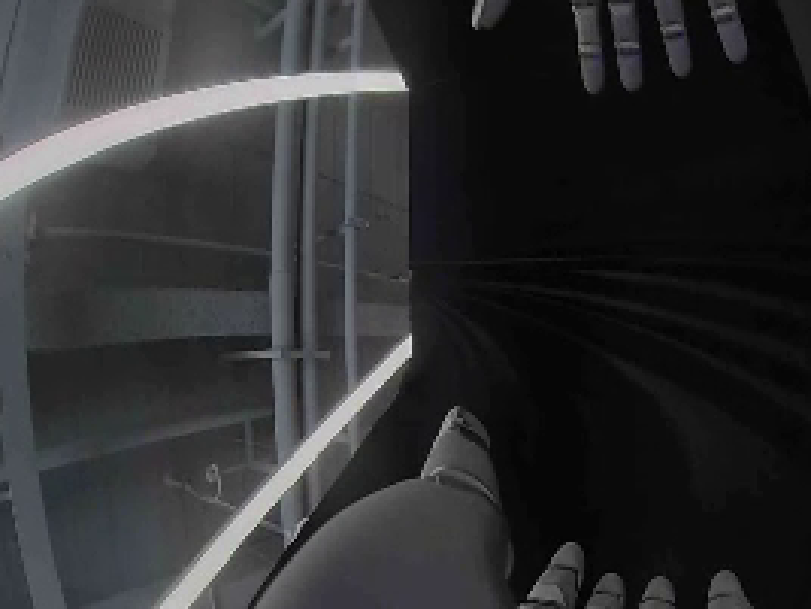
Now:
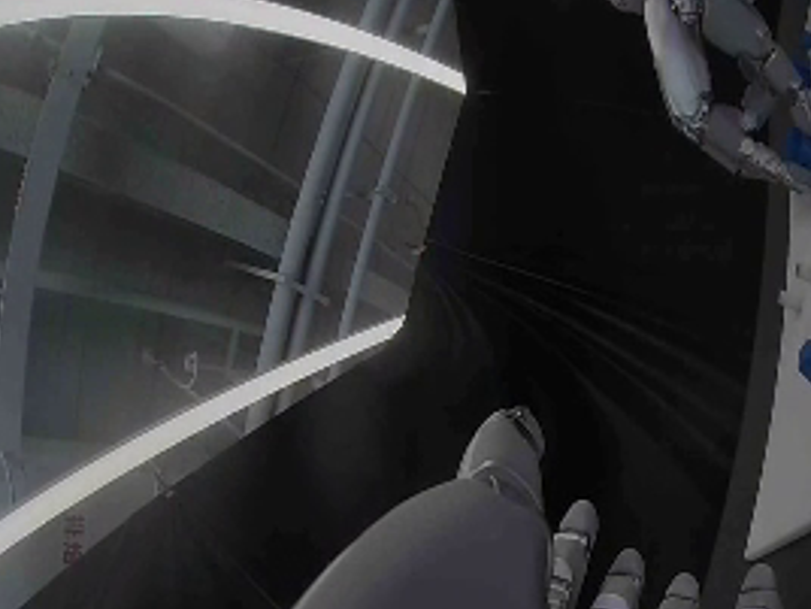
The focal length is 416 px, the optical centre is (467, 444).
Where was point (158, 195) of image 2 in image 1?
[133, 328]
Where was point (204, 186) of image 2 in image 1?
[175, 298]
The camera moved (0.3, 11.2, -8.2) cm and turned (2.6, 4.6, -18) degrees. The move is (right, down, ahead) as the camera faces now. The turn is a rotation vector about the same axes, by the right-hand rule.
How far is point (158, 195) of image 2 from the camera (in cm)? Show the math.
In image 1: (133, 328)
Lens distortion: too large to triangulate
Estimated depth: about 158.6 cm
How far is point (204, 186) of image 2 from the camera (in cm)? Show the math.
In image 1: (175, 298)
Lens distortion: too large to triangulate
Estimated depth: about 179.6 cm
